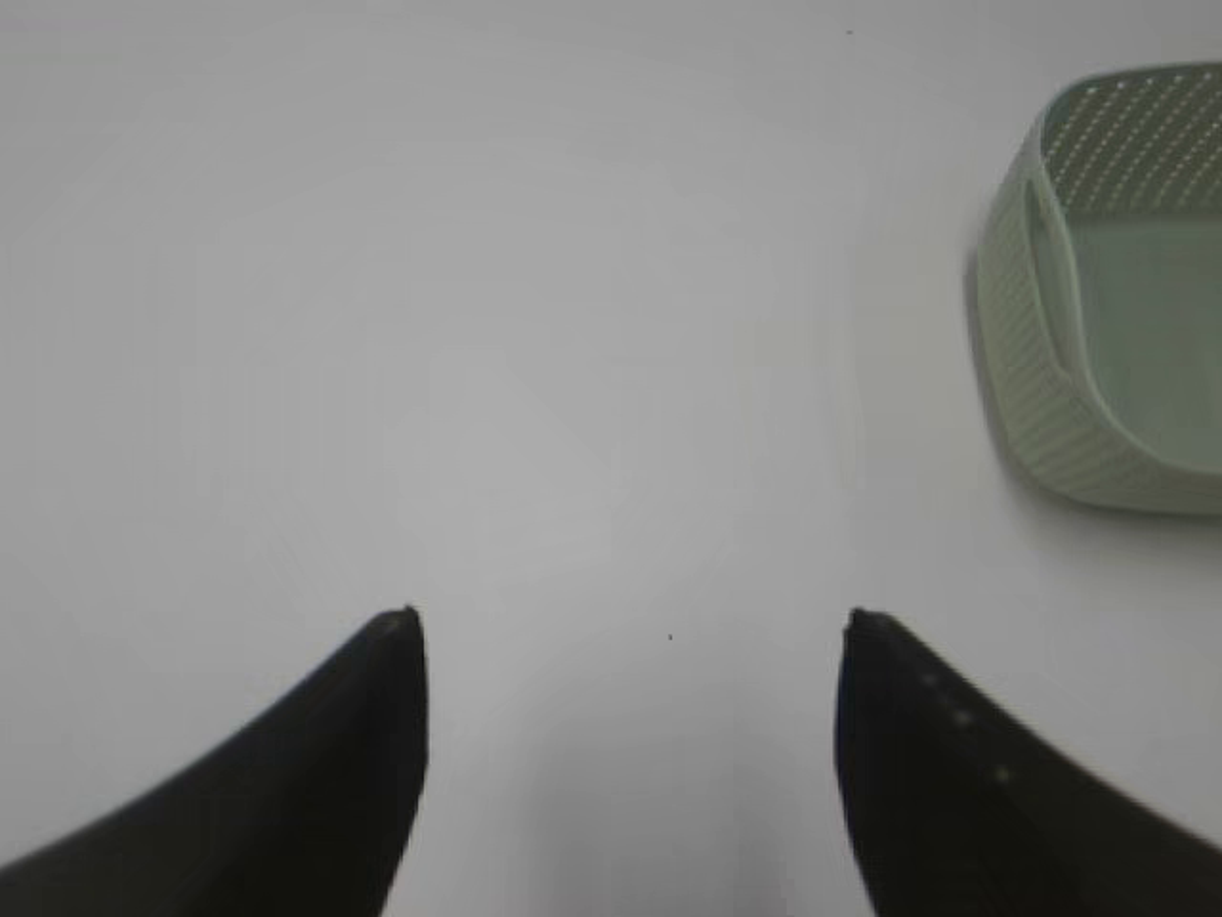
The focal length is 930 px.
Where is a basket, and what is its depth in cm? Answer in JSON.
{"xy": [1100, 247], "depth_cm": 40.8}
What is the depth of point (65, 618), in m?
0.355
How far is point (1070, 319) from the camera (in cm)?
31.4
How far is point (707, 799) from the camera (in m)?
0.341
